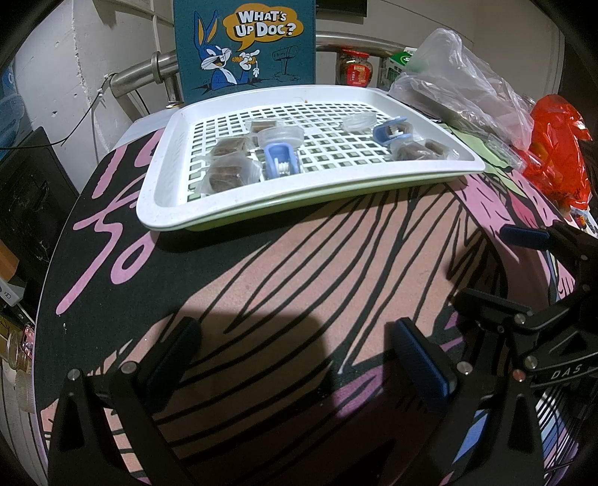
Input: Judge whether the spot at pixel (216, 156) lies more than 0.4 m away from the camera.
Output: no
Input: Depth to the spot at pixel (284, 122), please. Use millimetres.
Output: approximately 243 mm
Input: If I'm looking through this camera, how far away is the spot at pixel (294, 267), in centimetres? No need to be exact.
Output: approximately 14 cm
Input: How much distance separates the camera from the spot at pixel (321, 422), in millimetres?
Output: approximately 85 mm
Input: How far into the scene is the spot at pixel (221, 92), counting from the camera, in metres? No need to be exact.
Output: approximately 0.34 m
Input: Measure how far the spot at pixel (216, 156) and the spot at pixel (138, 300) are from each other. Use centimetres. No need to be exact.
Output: approximately 12 cm
